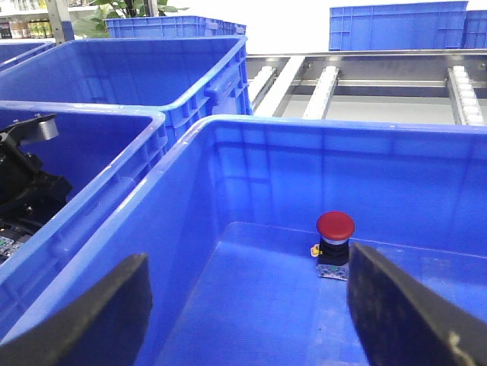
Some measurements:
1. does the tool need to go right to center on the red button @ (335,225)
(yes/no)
yes
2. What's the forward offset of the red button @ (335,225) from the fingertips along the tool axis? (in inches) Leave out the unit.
9.2
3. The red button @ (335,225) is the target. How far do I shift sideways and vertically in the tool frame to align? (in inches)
right 3.6 / down 4.3
